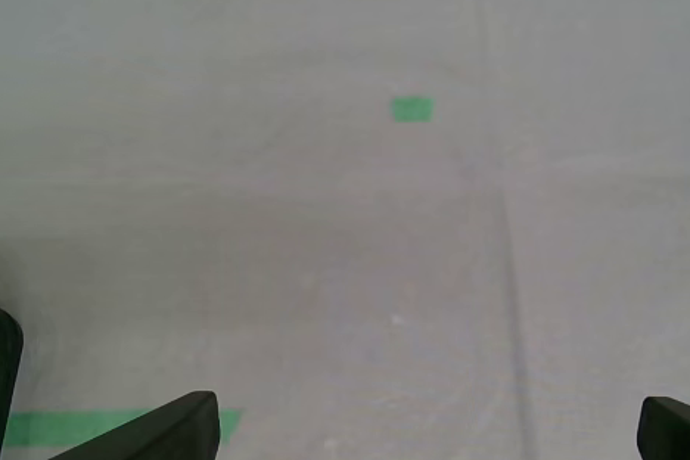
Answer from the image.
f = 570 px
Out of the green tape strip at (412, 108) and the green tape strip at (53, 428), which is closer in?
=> the green tape strip at (53, 428)
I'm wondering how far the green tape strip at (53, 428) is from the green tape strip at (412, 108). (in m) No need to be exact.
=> 0.30 m
